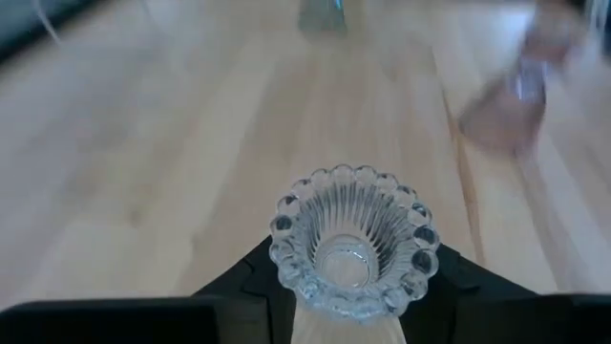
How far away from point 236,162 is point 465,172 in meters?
0.192

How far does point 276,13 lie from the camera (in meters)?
0.456

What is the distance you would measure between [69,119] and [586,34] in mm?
658

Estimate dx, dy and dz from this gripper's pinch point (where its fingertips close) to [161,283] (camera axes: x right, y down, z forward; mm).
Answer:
(-101, 48, 81)

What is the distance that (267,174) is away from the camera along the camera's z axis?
251 millimetres

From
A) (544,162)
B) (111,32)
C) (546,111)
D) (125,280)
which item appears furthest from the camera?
(111,32)

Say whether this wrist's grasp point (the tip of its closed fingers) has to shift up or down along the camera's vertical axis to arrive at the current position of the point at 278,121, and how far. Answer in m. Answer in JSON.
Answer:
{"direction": "up", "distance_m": 0.070}

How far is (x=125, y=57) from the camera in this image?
0.364 meters

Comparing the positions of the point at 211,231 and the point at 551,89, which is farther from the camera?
the point at 551,89

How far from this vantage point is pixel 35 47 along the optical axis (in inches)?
14.80

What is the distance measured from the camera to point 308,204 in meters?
0.080

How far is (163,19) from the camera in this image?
0.434m

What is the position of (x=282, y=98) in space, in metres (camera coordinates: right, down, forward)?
(-0.027, -0.079, 0.318)

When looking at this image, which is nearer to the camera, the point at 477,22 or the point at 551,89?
the point at 551,89

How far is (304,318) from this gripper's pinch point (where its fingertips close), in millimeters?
96

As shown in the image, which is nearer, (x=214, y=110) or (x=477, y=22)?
(x=214, y=110)

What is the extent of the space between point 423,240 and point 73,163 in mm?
287

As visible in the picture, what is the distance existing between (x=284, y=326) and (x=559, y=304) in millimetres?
57

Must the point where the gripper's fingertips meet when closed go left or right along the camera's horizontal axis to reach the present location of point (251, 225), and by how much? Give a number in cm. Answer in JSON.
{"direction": "left", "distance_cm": 5.0}

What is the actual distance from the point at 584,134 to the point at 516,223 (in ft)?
0.499

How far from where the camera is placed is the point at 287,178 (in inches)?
9.79

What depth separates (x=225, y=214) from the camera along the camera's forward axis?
8.85 inches

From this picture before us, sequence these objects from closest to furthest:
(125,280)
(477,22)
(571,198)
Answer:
1. (125,280)
2. (571,198)
3. (477,22)

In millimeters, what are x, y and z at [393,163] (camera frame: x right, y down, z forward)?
(73, -10, 262)

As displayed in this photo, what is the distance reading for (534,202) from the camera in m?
0.239

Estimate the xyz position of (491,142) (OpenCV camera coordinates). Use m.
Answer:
(0.164, -0.029, 0.275)

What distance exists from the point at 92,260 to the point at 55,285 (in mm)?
22
